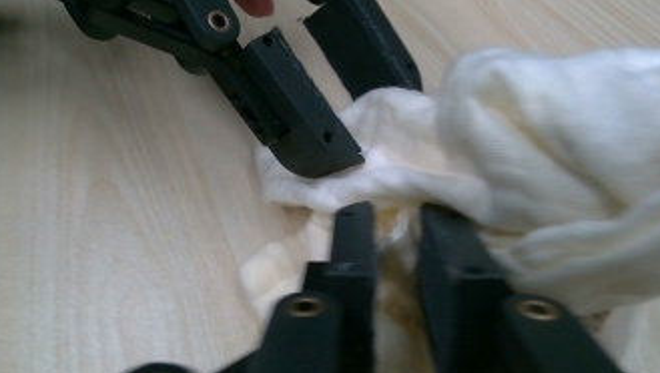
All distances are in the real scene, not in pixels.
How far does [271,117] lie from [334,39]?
43 mm

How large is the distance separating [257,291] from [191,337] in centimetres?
2.5

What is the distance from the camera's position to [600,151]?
7.6 cm

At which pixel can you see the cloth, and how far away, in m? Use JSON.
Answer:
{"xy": [608, 147], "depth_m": 0.076}

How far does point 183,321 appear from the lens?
0.136 m

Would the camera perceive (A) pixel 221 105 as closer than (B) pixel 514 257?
No

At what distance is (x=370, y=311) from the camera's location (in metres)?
0.071

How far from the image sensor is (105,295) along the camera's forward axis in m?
0.143

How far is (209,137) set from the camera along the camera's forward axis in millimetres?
180

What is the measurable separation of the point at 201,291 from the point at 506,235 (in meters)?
0.097

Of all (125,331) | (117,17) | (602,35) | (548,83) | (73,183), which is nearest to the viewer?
(548,83)

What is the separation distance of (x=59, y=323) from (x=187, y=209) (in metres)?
0.053

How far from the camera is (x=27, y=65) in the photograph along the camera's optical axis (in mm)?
216

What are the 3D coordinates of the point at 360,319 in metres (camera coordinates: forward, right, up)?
(0.070, 0.005, -0.022)

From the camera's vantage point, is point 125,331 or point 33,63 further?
point 33,63

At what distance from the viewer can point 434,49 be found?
201 millimetres

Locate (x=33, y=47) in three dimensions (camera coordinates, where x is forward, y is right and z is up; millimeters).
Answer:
(224, -146, 68)

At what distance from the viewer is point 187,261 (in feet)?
0.486
